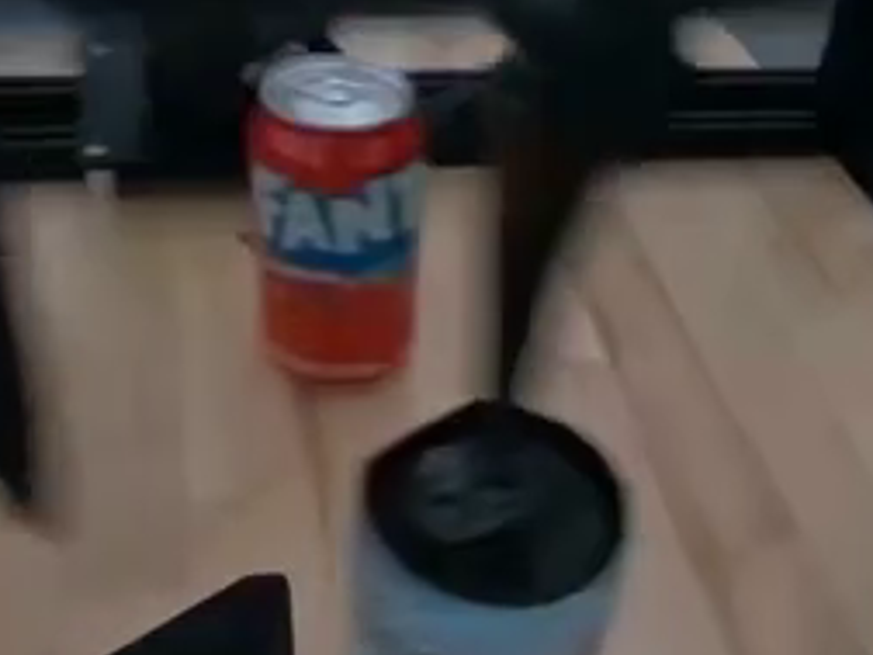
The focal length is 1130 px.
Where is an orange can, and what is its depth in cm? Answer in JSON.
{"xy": [334, 136], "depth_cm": 39.1}
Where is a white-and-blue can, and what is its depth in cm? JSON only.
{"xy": [486, 545], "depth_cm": 21.0}
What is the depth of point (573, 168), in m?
0.164
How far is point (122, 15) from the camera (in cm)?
15.3
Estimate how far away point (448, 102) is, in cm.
60.2
